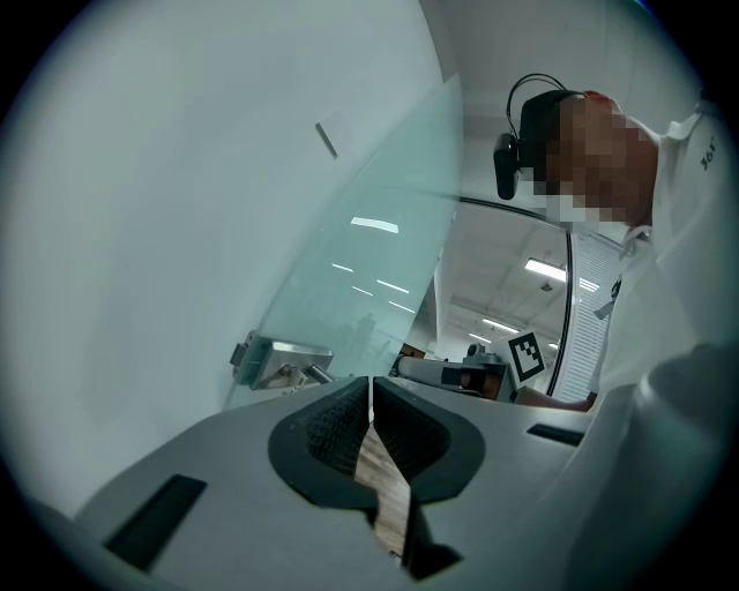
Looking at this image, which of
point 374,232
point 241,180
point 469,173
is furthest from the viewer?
point 469,173

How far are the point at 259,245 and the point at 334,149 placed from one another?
262mm

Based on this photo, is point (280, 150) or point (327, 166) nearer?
point (280, 150)

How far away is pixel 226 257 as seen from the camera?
0.231 meters

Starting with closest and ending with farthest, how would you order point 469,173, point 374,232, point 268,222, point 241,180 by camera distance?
point 241,180, point 268,222, point 374,232, point 469,173

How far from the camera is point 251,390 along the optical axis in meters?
0.189

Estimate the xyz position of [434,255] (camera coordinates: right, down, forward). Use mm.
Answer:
(406, -241, 1035)

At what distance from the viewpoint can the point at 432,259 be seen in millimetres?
995

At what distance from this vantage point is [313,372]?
0.883ft

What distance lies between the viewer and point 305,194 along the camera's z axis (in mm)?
308

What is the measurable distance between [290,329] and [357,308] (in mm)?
189

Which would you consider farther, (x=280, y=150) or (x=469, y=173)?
(x=469, y=173)

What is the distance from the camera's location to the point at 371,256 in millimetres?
381

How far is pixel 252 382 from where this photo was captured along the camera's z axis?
7.27 inches

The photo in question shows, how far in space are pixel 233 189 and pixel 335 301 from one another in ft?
0.826

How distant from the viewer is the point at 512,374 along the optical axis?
16.5 cm

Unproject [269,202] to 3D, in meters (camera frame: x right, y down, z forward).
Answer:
(-0.173, -0.160, 0.258)

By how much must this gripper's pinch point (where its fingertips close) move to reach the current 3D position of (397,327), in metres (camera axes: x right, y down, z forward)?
(0.120, 0.096, 0.665)

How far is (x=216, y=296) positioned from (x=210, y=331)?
6.6 centimetres

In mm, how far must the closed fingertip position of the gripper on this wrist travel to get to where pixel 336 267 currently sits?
210

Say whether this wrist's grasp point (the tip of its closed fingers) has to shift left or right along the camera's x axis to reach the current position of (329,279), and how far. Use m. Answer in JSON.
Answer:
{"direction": "left", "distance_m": 0.073}

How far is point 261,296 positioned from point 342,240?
190 mm

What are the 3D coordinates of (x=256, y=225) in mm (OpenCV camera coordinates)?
(-191, -117, 255)

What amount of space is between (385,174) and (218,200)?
30.5 centimetres

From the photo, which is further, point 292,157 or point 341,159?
point 341,159

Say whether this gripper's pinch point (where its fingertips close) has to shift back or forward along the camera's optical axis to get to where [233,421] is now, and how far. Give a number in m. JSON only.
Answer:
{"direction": "back", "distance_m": 0.059}

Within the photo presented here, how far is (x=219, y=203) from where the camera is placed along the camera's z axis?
193 mm
